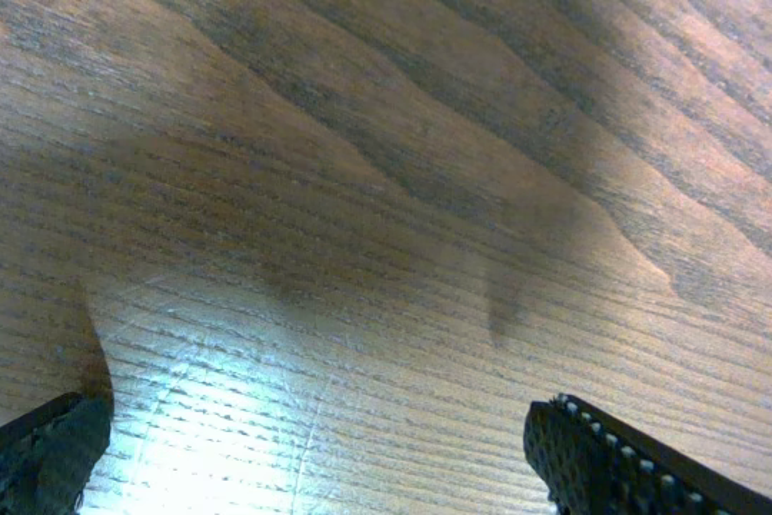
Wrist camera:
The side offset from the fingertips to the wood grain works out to 1.7 cm to the right.
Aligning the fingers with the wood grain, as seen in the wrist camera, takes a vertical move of 3.6 cm up.
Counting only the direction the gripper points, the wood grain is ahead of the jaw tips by 2.4 cm.
